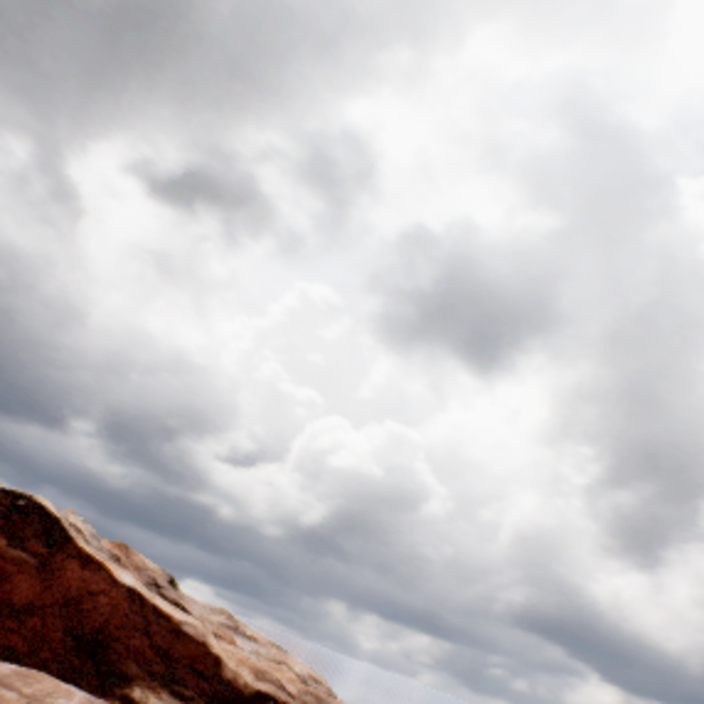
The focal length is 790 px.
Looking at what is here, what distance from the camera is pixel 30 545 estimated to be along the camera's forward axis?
40912 millimetres

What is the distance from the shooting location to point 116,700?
36357 mm

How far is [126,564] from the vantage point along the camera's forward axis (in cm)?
5662

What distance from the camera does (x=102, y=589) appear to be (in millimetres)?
39943

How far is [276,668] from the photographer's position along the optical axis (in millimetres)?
49846

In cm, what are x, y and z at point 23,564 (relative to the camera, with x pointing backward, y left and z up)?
(-4016, 1771, -1167)

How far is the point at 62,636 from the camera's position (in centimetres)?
3730

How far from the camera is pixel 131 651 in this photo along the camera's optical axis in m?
39.9

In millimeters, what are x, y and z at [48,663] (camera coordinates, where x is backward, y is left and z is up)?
(-36228, 15053, -15555)

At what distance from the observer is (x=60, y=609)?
38.3 metres

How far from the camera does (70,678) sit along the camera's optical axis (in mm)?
35998
